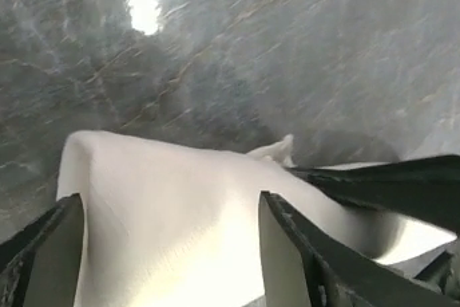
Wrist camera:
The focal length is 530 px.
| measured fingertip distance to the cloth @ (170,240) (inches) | 0.5 |
